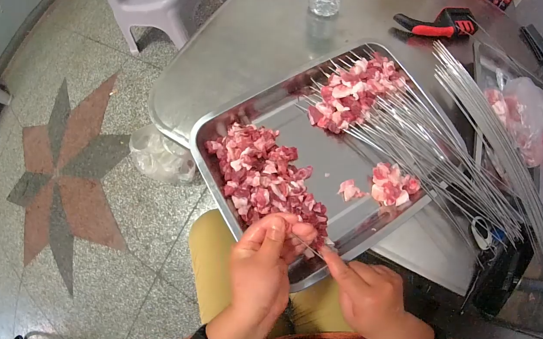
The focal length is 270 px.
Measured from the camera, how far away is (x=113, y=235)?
88.4cm

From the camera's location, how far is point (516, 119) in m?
0.297

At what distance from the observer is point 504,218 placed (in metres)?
0.273

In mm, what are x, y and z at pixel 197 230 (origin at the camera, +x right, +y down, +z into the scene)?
(-142, 117, 487)

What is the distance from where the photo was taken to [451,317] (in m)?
0.306

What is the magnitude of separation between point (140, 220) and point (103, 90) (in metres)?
0.677

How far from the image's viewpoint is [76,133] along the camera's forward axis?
0.994 m

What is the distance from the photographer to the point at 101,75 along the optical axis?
1093 millimetres

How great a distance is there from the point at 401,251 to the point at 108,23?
173.3cm

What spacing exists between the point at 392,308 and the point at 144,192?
3.043 feet

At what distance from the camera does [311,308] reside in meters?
0.397

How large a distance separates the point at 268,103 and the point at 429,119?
25.4cm

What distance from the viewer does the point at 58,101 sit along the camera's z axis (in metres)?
1.099

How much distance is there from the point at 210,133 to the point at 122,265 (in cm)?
80.9

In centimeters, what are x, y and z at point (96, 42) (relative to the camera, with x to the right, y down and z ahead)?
(-100.8, -71.8, 115.3)

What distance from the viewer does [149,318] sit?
829 mm

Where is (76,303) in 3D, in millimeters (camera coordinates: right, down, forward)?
(-895, 608, 849)
